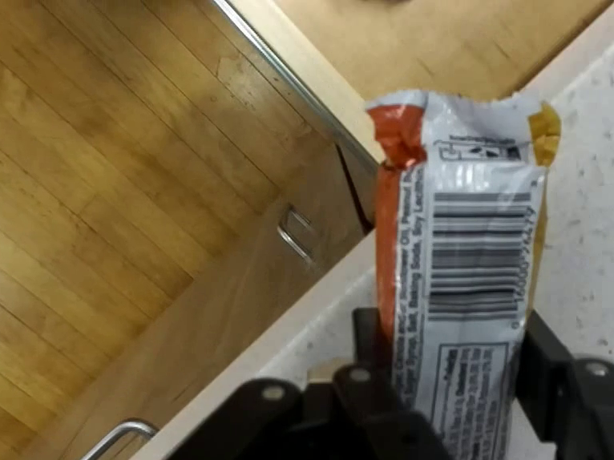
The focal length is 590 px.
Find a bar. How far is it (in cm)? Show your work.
Pixel: (480, 241)
Opposite edges: (376, 278), (530, 285)
Size in the image = √((530 - 376)² + (285 - 278)²) = 154 px
True size ≈ 3.8 cm
Depth = focal length × true size / size in the image = 590 × 3.8 / 154 = 14.6 cm
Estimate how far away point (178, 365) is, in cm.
51.0
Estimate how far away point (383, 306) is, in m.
0.15
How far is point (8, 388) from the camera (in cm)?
114.0
